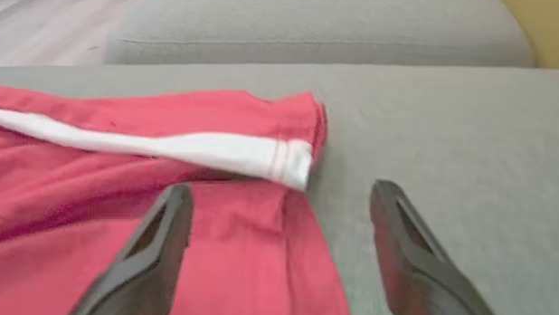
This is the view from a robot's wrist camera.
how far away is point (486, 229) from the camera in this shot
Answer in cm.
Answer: 21.6 cm
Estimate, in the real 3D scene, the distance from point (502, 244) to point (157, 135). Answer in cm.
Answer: 17.8 cm
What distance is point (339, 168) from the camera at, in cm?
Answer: 25.4 cm
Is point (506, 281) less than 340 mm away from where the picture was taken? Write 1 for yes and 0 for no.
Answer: 1
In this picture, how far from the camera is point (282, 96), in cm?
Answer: 33.0 cm
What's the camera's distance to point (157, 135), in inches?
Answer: 9.2 in
